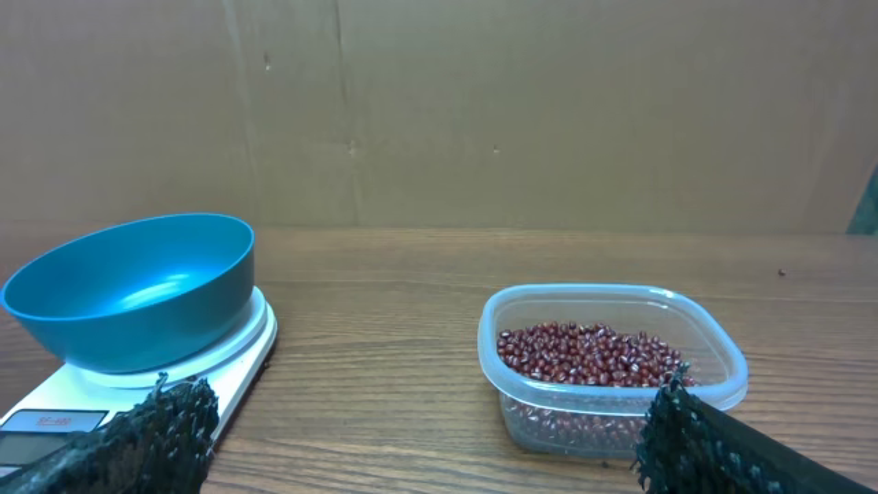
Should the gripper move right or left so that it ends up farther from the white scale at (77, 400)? right
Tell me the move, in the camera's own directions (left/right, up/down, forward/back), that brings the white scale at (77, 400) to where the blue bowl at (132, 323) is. right 6.3 centimeters; up 6.1 centimeters; back 3.4 centimeters
